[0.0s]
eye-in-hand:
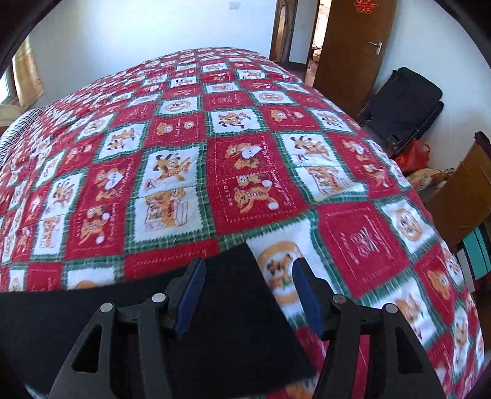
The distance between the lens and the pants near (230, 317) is 13 cm.
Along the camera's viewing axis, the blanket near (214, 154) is 24 cm out.
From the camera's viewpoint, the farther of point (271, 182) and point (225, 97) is point (225, 97).
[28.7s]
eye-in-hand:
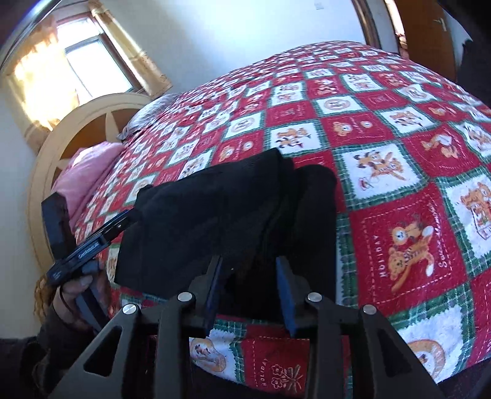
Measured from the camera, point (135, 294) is 24 cm away.
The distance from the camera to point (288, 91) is 39 cm.
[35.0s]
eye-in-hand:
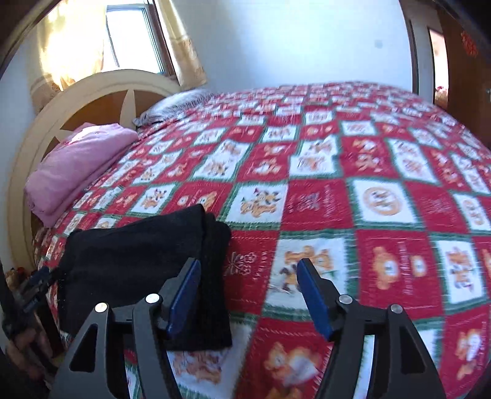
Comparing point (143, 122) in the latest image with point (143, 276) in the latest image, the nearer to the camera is point (143, 276) in the latest image.
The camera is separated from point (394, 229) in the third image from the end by 18 cm.
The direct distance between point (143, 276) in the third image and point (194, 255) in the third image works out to 6 cm.
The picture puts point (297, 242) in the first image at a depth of 17 cm.
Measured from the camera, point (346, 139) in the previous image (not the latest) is 21 cm away.
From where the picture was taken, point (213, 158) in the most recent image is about 37 cm away.
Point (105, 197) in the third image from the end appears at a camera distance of 19 cm.
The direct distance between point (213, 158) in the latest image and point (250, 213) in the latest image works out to 19 cm.
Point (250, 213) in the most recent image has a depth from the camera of 24 cm.
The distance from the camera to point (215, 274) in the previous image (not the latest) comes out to 9 cm.
